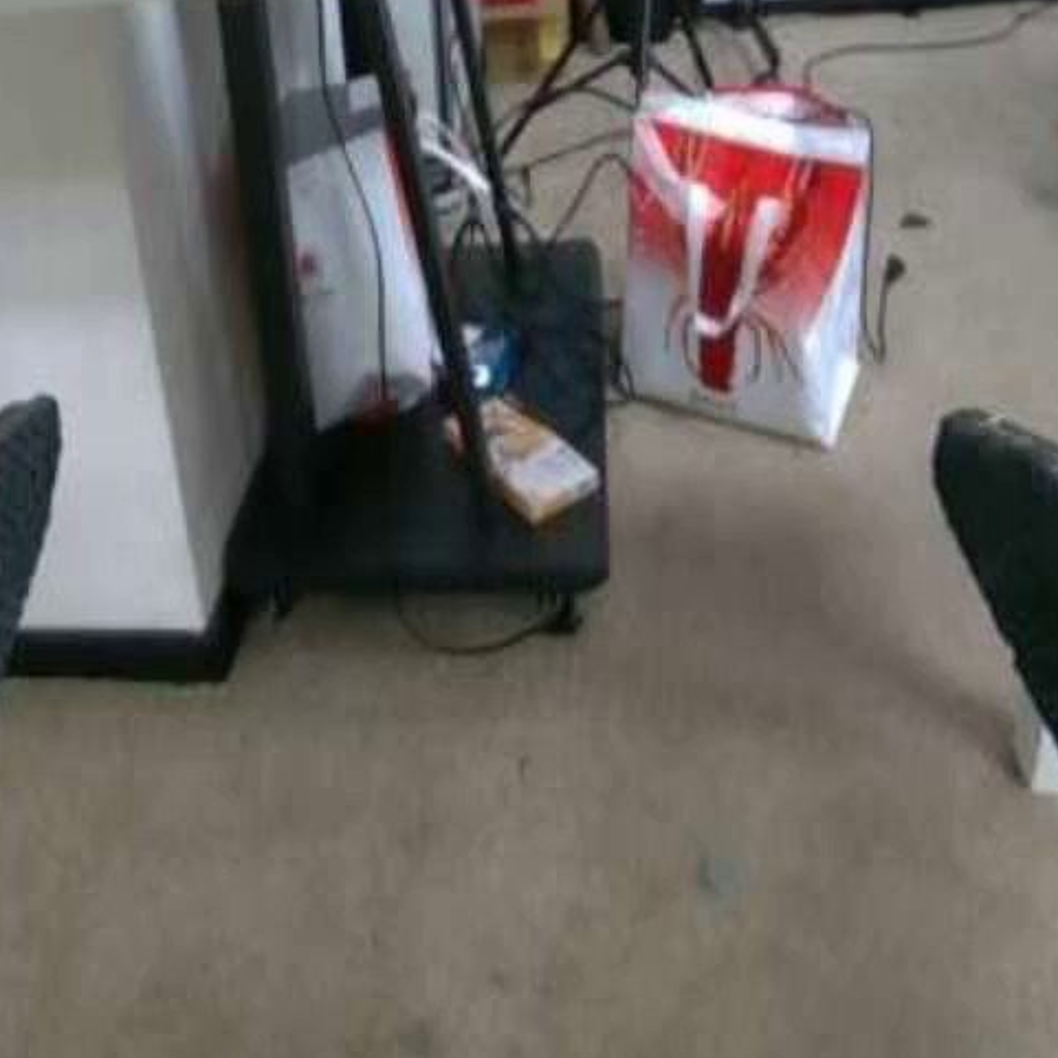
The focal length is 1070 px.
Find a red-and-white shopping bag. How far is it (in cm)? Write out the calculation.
Position in the image: (746, 243)
Opposite edges: (628, 255), (861, 269)
Span in pixels = sqrt((861 - 628)^2 + (269 - 255)^2) = 233 px
Physical span: about 27.7 cm
Depth = focal length * physical span / span in pixels = 1070 * 27.7 / 233 = 127.2 cm
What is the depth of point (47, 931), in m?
0.920
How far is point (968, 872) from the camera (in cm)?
86.5
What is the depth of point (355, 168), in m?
1.153
